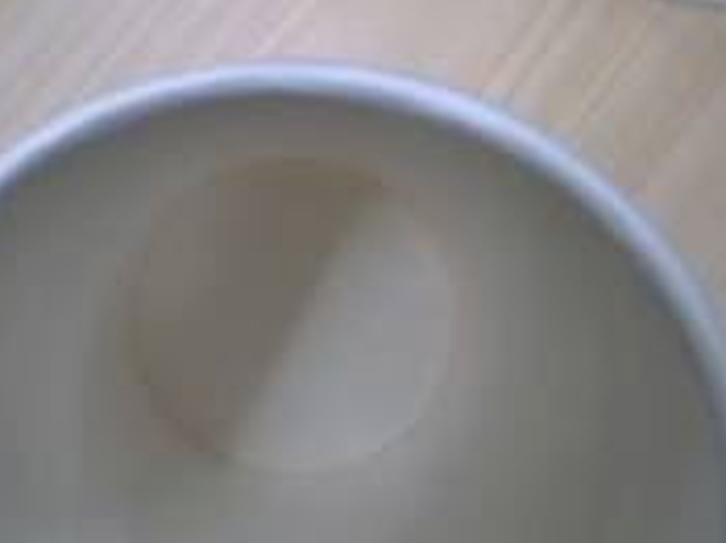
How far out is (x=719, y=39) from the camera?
0.694ft

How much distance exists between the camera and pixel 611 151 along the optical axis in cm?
20.4

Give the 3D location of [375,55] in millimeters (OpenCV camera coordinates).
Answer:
(1, -46, 201)

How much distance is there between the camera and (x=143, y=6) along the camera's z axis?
0.196m

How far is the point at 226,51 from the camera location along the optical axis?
196 mm

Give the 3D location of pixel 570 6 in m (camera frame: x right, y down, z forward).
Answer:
(0.042, -0.055, 0.209)

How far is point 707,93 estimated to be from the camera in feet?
0.686

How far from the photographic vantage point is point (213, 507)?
12.7 centimetres

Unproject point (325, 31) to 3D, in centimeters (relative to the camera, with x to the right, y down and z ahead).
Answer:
(-0.9, -5.1, 20.0)

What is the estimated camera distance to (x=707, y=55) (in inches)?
8.29

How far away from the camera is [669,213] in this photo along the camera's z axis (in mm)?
203

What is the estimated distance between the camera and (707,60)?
0.210 meters
